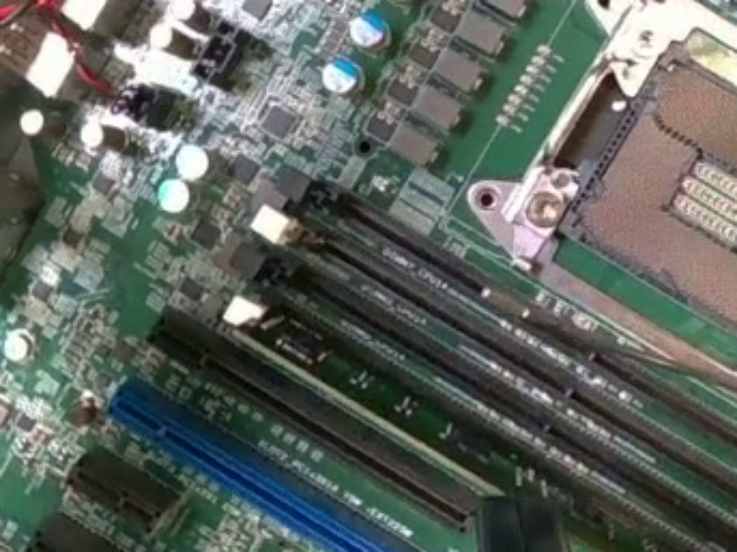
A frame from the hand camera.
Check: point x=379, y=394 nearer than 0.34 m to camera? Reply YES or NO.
YES
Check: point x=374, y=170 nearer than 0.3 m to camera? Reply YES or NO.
YES
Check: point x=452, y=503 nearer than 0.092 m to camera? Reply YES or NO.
NO
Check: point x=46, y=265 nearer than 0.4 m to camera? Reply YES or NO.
YES
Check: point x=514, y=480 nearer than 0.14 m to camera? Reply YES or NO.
NO
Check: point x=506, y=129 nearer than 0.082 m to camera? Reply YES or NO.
NO
